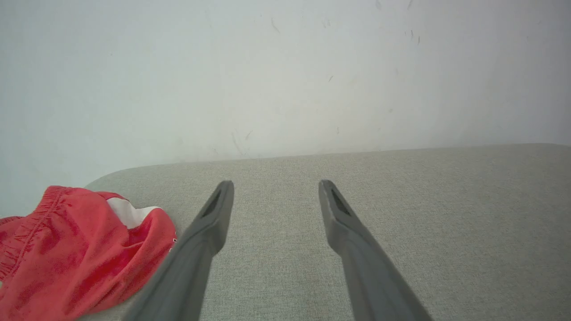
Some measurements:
pixel (x=138, y=58) distance from viewpoint: 447 mm
more distant: pixel (x=521, y=84) or pixel (x=213, y=228): Pixel (x=521, y=84)
camera-nearest of pixel (x=434, y=221) and pixel (x=251, y=291): Pixel (x=251, y=291)
pixel (x=516, y=67) distance from lens: 470 mm
depth at pixel (x=447, y=292): 196 mm
Euclidean distance pixel (x=213, y=228) to pixel (x=434, y=221): 289 mm
